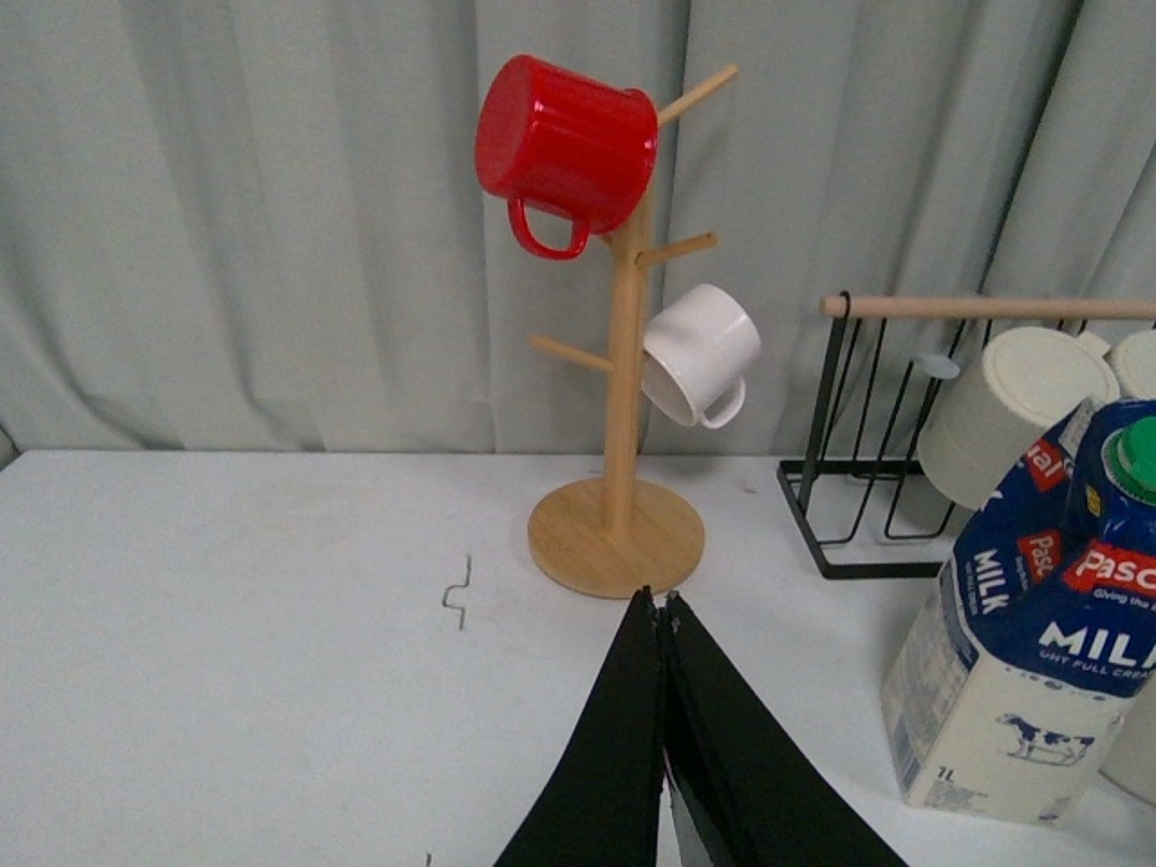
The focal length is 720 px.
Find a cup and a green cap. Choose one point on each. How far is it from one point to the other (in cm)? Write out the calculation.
Cup: pixel (699, 344), depth ≈ 44.8 cm
Green cap: pixel (1133, 456), depth ≈ 25.1 cm
Difference across the image ≈ 13.7 cm
Depth difference = 44.8 - 25.1 = 19.7 cm
Straight-line distance = √(difference across the image² + depth difference²) = √(13.7² + 19.7²) = 24.0 cm
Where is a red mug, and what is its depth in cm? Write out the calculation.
Pixel: (568, 143)
Edges: (531, 251), (586, 79)
Size in pixels = √((586 - 531)² + (251 - 79)²) = 181 px
True size ≈ 8.4 cm
Depth = focal length · true size / size in pixels = 720 · 8.4 / 181 = 33.4 cm
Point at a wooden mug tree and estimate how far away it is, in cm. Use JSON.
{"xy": [611, 533], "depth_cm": 50.9}
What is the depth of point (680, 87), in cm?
44.1
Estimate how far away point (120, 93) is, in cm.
42.6
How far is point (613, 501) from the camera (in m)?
0.496
